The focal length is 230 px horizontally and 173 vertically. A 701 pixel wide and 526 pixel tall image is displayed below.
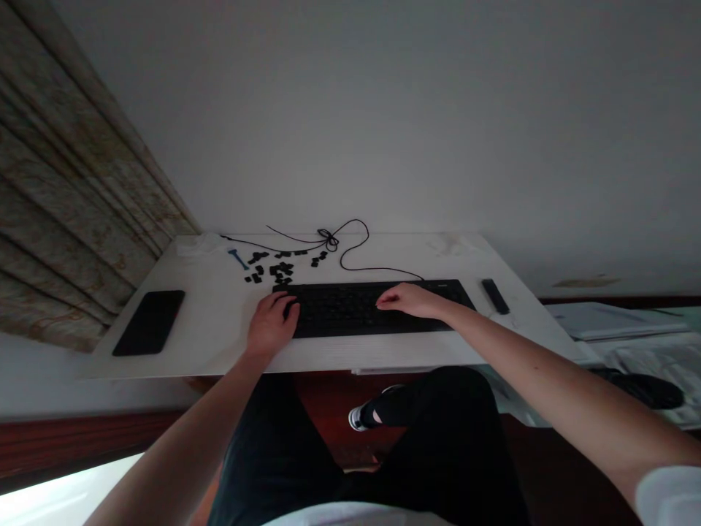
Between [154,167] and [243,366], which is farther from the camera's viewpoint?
[154,167]

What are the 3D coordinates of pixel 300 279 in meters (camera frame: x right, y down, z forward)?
(-0.116, 0.050, 0.521)

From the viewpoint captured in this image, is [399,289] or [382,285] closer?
[399,289]

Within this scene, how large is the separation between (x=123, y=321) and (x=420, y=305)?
551 millimetres

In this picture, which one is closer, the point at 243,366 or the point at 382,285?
the point at 243,366

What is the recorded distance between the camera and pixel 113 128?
32.8cm

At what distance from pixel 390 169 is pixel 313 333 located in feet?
1.901

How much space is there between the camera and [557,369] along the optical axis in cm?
27.5

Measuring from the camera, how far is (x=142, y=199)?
0.426 metres

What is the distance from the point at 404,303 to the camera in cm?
40.4

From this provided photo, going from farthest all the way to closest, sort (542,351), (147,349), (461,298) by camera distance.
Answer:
(461,298)
(147,349)
(542,351)

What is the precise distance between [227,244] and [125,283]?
235 millimetres

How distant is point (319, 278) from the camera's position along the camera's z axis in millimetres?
526

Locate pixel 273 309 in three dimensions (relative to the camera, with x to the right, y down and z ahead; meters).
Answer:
(-0.138, 0.110, 0.394)

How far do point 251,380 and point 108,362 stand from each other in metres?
0.260

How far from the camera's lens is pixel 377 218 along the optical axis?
2.078 feet

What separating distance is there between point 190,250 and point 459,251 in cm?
69.1

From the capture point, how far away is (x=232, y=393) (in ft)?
1.005

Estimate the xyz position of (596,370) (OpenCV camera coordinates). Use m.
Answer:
(0.518, 0.303, 0.536)

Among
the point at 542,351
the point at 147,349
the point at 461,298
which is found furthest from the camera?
the point at 461,298

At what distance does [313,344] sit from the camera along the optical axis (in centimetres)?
40.0

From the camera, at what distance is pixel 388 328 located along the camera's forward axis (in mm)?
440

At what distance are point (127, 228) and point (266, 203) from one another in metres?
0.300
